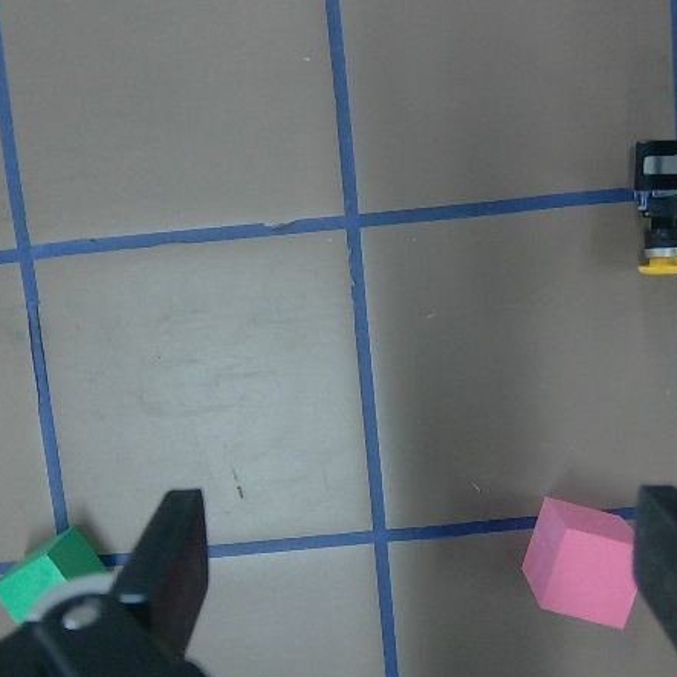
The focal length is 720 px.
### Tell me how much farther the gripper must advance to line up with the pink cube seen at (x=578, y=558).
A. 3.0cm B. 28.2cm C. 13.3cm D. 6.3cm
B. 28.2cm

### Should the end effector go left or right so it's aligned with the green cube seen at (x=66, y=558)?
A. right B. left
B. left

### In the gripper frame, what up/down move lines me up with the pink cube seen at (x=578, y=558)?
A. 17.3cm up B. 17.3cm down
B. 17.3cm down

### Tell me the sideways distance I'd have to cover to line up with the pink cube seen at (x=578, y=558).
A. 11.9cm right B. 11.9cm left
A. 11.9cm right

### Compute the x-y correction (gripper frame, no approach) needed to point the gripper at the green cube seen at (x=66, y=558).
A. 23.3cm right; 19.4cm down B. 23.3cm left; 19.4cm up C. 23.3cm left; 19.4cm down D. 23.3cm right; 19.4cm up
C. 23.3cm left; 19.4cm down

